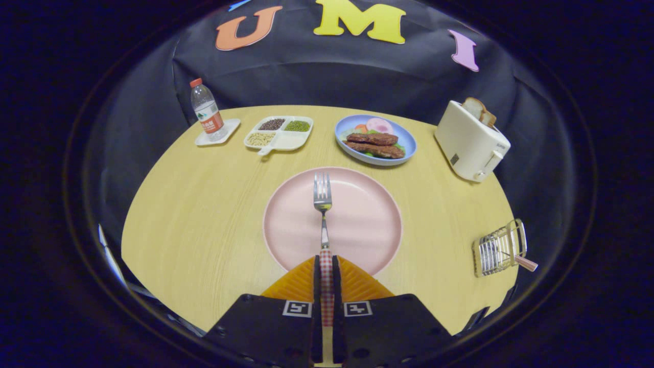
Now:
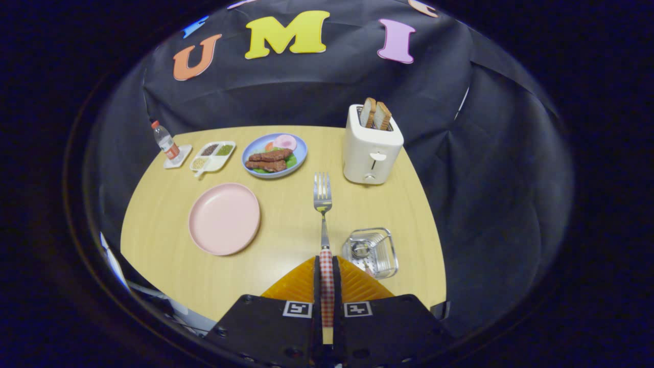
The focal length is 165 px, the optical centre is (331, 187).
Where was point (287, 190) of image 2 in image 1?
[408, 183]
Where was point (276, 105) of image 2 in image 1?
[350, 88]
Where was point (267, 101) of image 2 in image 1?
[340, 82]
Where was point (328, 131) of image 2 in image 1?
[413, 123]
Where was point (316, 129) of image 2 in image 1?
[399, 118]
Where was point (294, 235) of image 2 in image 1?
[435, 239]
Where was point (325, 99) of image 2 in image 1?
[402, 91]
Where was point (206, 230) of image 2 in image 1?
[297, 244]
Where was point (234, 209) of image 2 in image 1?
[347, 207]
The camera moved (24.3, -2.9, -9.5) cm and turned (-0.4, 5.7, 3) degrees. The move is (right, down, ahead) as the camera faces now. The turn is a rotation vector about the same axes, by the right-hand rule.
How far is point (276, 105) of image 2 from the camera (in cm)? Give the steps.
Same point in image 1: (350, 88)
Lens distortion: too large to triangulate
Estimated depth ≈ 62.5 cm
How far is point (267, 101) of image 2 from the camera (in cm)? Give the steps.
Same point in image 1: (340, 82)
Lens distortion: too large to triangulate
Estimated depth ≈ 60.2 cm
